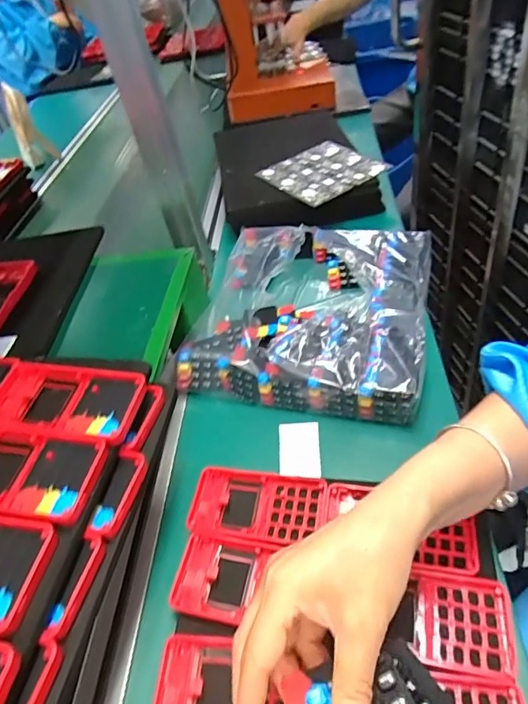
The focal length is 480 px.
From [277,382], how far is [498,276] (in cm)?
48.6

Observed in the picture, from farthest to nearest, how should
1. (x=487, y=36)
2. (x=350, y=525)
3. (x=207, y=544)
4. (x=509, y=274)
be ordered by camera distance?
(x=509, y=274), (x=487, y=36), (x=207, y=544), (x=350, y=525)

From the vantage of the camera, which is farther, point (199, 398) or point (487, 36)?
point (487, 36)

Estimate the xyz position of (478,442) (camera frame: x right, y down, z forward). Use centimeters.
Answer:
(15.1, 6.3, 33.9)

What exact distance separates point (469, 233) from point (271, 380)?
1.859 ft

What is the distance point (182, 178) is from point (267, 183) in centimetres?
21.7

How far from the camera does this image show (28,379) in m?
0.411

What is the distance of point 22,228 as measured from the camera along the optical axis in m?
1.108

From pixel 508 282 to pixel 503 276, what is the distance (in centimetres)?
1.7

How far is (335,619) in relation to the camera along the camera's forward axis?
269 millimetres

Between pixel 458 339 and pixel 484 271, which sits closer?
pixel 484 271

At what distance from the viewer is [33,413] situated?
404 millimetres

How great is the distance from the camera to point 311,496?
0.445 meters

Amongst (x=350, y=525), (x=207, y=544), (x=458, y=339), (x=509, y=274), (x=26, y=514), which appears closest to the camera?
(x=350, y=525)

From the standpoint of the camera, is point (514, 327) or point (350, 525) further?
point (514, 327)

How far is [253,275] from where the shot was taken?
2.172ft

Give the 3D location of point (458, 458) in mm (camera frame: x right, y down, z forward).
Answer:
(133, 72, 328)

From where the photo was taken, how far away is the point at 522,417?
0.350m

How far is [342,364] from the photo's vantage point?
20.07 inches

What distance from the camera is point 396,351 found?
50.2 cm

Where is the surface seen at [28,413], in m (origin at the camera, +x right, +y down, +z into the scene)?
(-0.195, 0.050, 0.400)

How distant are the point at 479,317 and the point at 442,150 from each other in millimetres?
316

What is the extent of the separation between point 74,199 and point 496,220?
1.094m
